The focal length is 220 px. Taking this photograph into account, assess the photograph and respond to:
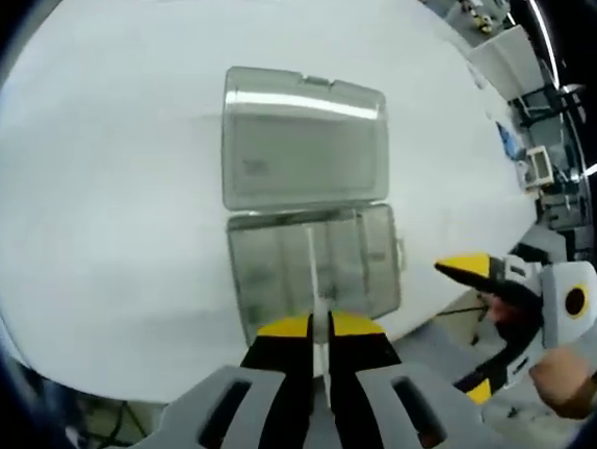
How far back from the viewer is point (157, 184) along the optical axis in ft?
0.596

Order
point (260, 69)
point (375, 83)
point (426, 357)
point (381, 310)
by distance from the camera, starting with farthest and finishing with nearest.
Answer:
1. point (375, 83)
2. point (426, 357)
3. point (381, 310)
4. point (260, 69)

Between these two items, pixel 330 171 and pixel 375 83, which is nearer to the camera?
pixel 330 171

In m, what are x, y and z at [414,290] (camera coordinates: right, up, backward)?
(0.171, -0.100, -0.287)

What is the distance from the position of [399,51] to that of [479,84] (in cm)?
58.7

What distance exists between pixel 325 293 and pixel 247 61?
0.296 meters

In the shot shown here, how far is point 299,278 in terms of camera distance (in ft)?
0.741

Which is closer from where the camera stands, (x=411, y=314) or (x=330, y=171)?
(x=330, y=171)

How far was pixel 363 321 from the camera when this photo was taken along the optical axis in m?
0.091

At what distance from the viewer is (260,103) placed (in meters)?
0.164

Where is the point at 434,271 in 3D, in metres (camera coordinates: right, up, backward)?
(0.220, -0.079, -0.307)

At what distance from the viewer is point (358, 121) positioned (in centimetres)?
20.0

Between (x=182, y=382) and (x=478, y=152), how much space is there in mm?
758

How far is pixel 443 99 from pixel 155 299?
2.098 feet

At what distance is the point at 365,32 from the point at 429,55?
25.4 centimetres

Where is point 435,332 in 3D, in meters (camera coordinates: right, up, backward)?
(0.222, -0.184, -0.283)

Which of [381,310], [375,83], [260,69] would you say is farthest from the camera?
[375,83]

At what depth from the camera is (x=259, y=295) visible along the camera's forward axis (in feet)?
0.688

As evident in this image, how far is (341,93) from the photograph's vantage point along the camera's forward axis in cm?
18.4

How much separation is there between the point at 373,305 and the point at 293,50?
0.352 metres

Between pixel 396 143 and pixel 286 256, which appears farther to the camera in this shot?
pixel 396 143

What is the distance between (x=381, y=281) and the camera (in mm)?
235

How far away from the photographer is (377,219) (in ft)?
0.761
